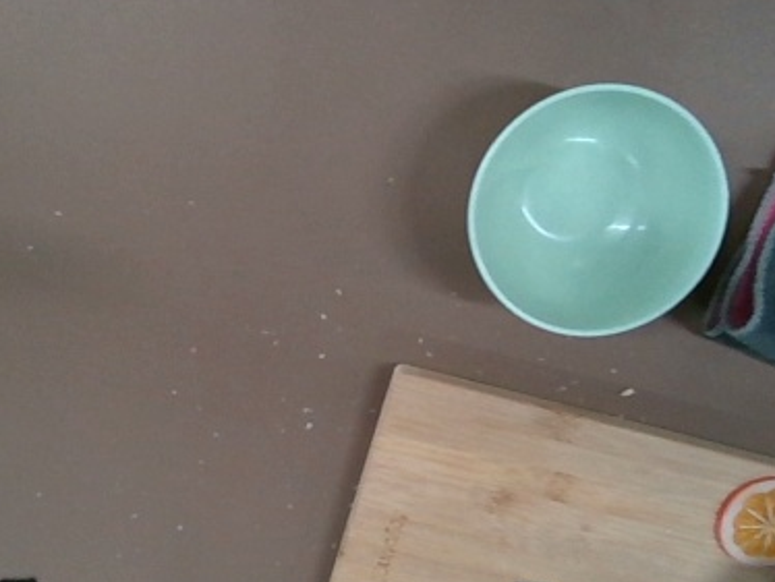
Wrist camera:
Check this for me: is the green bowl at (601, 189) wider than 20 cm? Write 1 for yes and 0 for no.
0
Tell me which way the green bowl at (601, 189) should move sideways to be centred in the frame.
left
